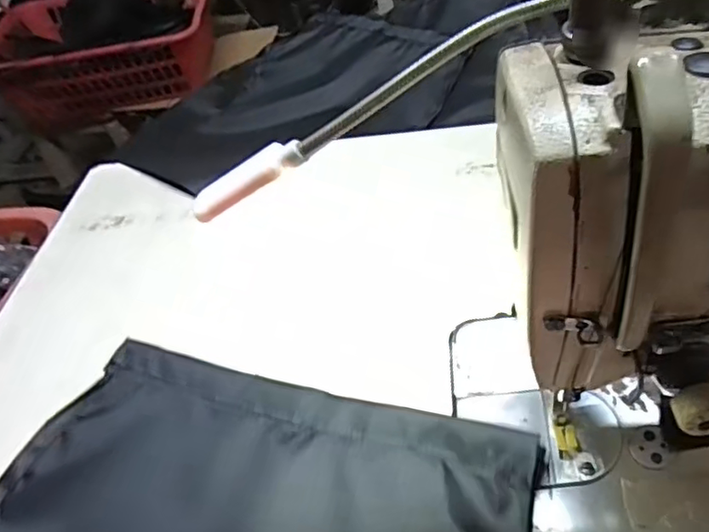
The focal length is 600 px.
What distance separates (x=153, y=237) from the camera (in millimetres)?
578

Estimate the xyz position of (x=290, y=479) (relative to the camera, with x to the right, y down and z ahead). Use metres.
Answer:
(-0.034, 0.125, 0.364)

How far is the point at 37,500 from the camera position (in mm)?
398

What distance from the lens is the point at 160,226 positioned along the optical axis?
58.5cm

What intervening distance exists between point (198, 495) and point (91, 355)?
0.182 meters

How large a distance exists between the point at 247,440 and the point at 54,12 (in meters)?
1.472

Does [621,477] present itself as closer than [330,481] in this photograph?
Yes

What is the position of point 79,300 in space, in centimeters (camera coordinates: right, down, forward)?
(-21.5, 2.8, 53.7)

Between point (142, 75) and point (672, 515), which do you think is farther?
point (142, 75)

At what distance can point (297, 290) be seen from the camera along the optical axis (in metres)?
0.600

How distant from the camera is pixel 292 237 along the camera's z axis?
626 mm

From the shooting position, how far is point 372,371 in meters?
0.582

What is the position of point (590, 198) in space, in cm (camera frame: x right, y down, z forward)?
(7.2, -2.0, 17.1)

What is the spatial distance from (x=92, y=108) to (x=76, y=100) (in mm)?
33

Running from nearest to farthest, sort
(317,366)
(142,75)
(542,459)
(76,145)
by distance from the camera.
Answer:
1. (542,459)
2. (317,366)
3. (142,75)
4. (76,145)

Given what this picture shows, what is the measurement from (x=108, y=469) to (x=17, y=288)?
0.224 metres

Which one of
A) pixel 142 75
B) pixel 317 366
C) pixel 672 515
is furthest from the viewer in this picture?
pixel 142 75

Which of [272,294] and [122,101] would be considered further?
[122,101]

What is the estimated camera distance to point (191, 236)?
583mm

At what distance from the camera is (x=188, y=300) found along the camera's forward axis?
1.836 feet

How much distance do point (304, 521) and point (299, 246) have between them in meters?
0.323

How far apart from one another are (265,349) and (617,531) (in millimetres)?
352

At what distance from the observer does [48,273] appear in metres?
0.560
